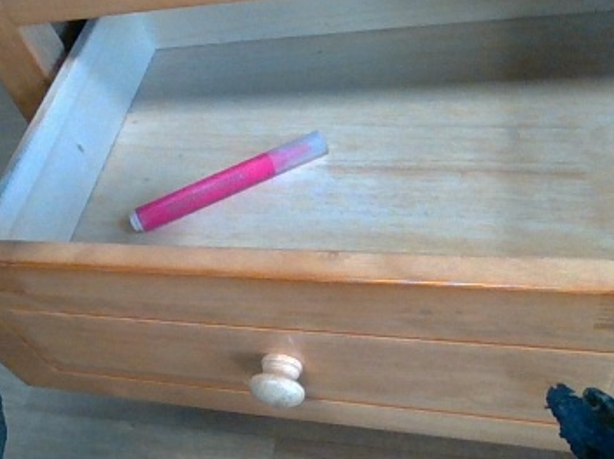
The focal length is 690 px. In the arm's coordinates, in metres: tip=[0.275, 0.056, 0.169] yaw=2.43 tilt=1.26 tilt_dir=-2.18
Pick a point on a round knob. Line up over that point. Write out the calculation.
Round knob: at (279, 381)
Spot straight below the gripper: below the image
Gap right in the image ≈ -0.035 m
Gap up in the image ≈ 0.107 m
Image right, in the arm's axes = (cos(yaw), sin(yaw)) = (cos(2.43), sin(2.43)) = (-0.757, 0.653)
Image up, in the arm's axes = (-sin(yaw), cos(yaw)) = (-0.653, -0.757)
Move = gap right × image right + gap up × image up = -0.035 × (-0.757, 0.653) + 0.107 × (-0.653, -0.757) = (-0.043, -0.104) m
Goal = tip + move = (0.275, 0.056) + (-0.043, -0.104) = (0.232, -0.048) m
Distance to move = √((-0.043)² + (-0.104)²) = 0.113 m
Lined up before the move (within 0.02 m)? 0.113 ≥ 0.02, so no
